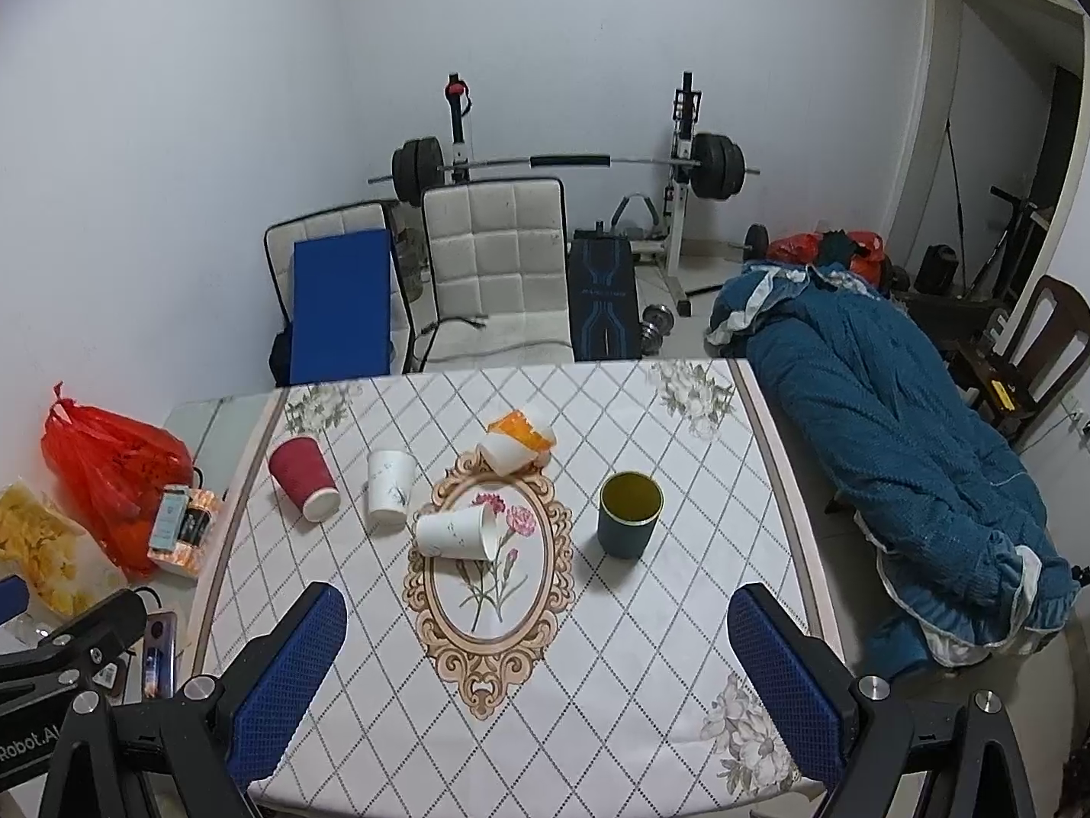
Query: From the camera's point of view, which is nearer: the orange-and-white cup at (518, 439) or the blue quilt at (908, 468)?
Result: The orange-and-white cup.
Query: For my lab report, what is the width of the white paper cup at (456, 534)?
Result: 6.4 cm.
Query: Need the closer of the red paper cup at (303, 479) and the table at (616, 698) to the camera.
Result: The table.
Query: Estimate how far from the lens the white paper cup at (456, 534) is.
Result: 55.6 cm.
